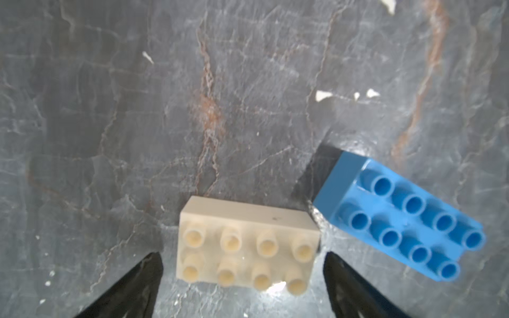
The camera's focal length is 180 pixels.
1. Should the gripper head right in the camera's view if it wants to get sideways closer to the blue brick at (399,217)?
yes
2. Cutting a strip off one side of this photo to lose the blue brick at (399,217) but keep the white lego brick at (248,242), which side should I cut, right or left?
right
